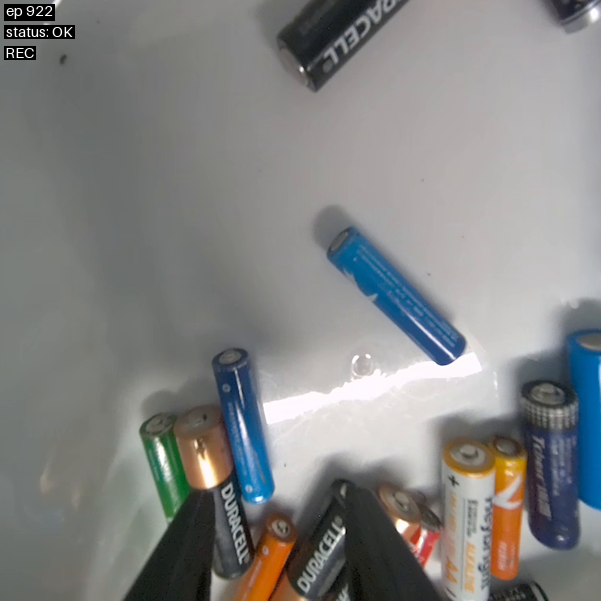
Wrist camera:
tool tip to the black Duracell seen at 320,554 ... 1.7 inches
